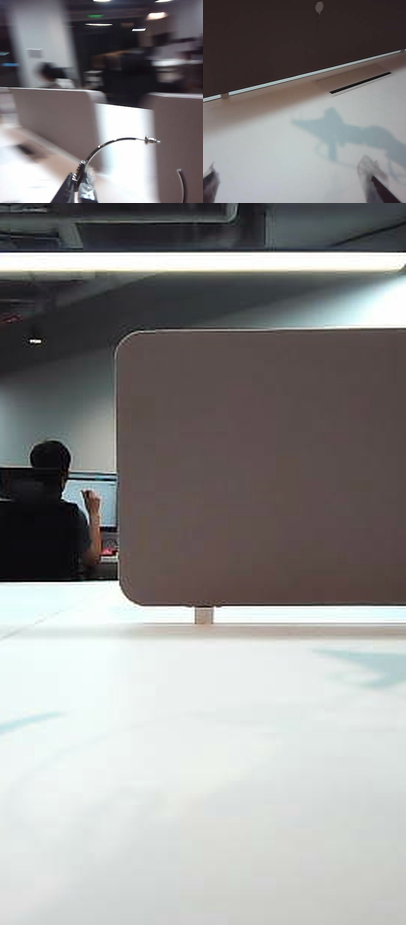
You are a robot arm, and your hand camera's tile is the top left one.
Query: What is the depth value of pixel x=184, y=108?
Result: 38 centimeters
Query: Find the difference in distance from the camera, pixel x=55, y=20 versus pixel x=200, y=95.
Result: 345 centimeters
Query: Work out how far pixel x=25, y=152 is from the camera's viewpoint.
Result: 107 centimeters
Query: Work out how far pixel x=110, y=8 is from the camera's viewpoint.
Result: 405 centimeters
Query: Could you estimate how far pixel x=105, y=44 is from the camera?
Result: 418 centimeters
Query: Depth to pixel x=103, y=12, please.
Result: 407 centimeters
